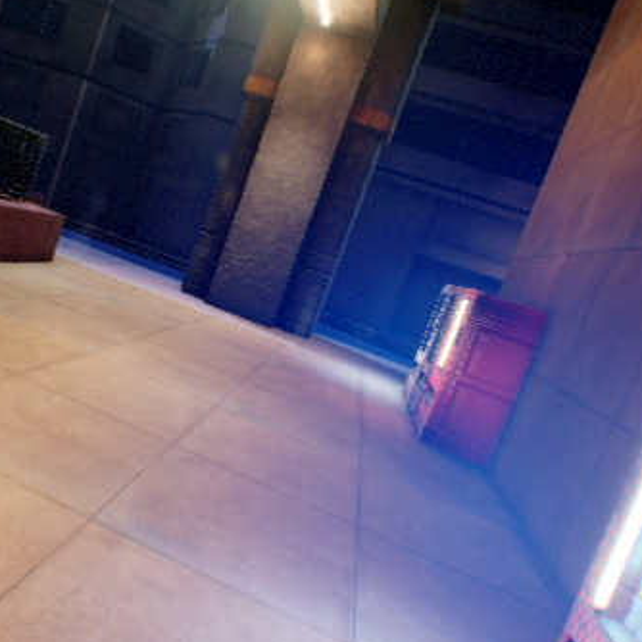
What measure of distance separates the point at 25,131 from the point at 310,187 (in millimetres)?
5670

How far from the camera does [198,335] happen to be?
943 cm

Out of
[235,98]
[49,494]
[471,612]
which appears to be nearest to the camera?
[49,494]

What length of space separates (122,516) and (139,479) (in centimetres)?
53

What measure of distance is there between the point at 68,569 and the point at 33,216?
26.7 ft

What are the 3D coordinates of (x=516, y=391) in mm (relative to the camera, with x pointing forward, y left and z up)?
(8140, -2279, -826)

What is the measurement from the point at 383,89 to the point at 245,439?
935 centimetres

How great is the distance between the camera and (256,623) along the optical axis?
311 centimetres

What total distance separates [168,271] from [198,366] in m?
12.8

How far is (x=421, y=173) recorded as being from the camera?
2352 centimetres

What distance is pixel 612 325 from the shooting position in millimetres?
6080

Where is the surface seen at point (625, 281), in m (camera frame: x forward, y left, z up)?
(6.15, -2.67, 0.38)

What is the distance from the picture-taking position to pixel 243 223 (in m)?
12.8

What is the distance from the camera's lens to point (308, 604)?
348 centimetres

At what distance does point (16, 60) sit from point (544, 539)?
88.8 feet

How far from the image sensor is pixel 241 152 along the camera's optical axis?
13051 mm

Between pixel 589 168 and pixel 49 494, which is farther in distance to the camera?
pixel 589 168

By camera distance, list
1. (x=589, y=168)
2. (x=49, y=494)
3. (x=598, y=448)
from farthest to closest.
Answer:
(x=589, y=168) → (x=598, y=448) → (x=49, y=494)

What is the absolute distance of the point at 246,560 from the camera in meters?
3.64

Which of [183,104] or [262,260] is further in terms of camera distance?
[183,104]

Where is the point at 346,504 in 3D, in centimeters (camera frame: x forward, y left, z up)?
(513, -16, -145)

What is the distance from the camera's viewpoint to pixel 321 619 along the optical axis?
3.40m

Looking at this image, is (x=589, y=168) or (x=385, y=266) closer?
(x=589, y=168)
